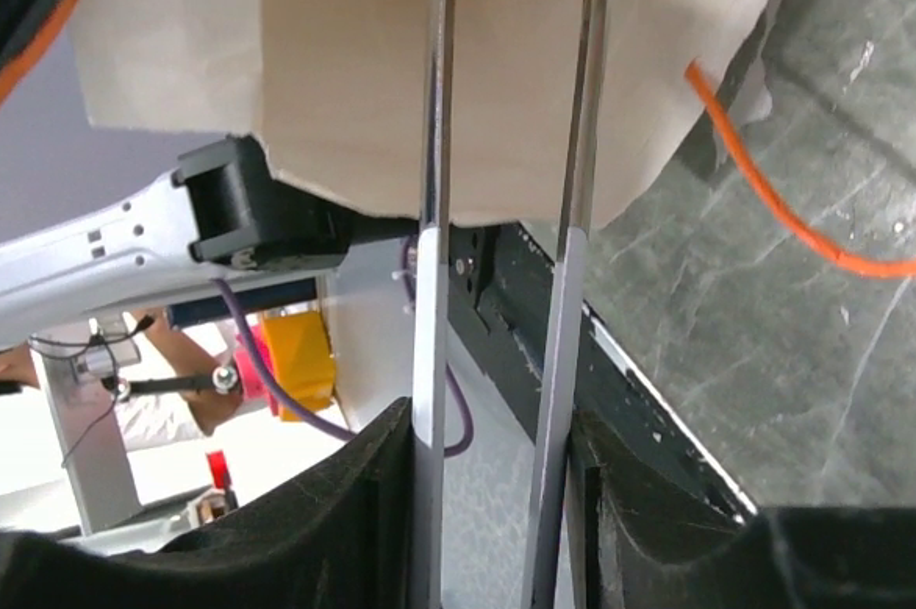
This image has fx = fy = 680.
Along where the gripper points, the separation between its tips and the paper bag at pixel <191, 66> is 11 cm.
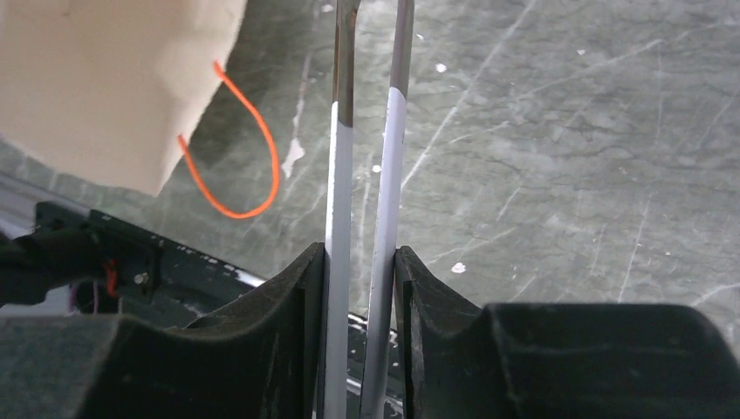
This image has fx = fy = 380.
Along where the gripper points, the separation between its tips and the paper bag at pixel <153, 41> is 25 cm.
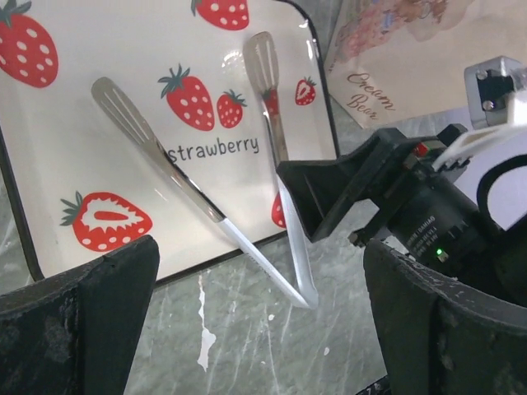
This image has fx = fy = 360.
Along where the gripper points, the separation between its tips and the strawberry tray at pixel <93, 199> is 9 cm.
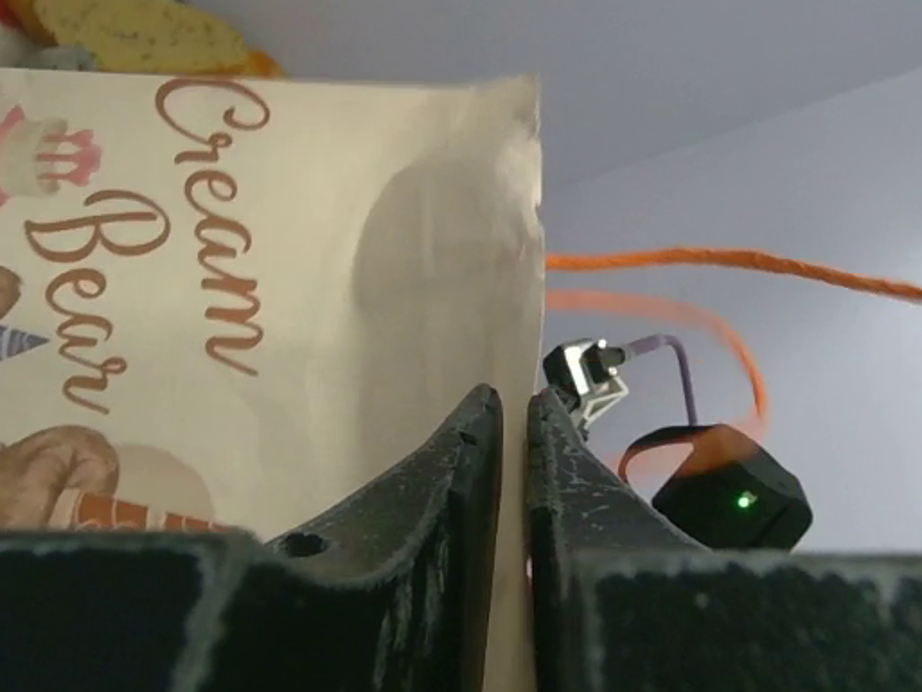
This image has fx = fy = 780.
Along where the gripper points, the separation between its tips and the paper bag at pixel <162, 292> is 4 cm.
